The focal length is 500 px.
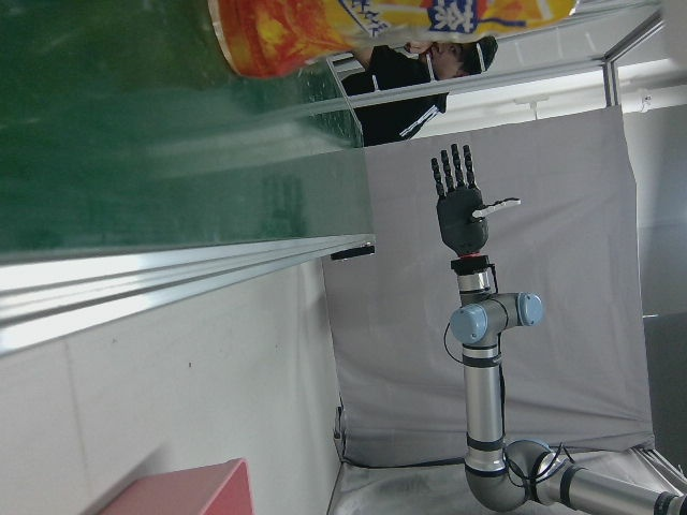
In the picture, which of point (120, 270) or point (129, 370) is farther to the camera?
point (129, 370)

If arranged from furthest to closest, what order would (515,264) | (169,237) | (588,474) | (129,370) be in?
1. (515,264)
2. (588,474)
3. (129,370)
4. (169,237)

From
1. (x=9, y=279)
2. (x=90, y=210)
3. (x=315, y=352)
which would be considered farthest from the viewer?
(x=315, y=352)

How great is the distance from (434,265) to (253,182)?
1259 millimetres

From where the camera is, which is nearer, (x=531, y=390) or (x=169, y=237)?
(x=169, y=237)

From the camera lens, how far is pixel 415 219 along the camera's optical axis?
1503 millimetres

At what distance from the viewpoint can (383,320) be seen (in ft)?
5.088

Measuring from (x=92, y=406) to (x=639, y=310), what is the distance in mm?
1492

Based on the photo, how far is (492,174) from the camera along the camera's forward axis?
1471mm

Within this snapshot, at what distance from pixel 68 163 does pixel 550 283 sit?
1.516m

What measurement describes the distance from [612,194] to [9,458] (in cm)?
152.4

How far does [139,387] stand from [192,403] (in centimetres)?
11.9

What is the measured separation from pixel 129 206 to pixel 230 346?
617 mm

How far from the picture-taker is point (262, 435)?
0.836 metres

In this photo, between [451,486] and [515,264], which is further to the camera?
[515,264]

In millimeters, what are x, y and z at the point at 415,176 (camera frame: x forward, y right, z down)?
(1495, 214, -244)

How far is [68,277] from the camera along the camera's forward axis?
0.125 metres

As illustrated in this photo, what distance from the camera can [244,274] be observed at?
0.833ft

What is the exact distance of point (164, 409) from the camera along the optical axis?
54.0 centimetres

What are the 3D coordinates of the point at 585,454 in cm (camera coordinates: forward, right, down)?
(147.9, 72.0, 59.1)

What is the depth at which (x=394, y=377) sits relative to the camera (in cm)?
156.7

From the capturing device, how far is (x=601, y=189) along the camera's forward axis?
143.7 centimetres

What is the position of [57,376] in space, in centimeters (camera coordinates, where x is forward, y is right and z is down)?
(38.7, -22.6, 9.3)
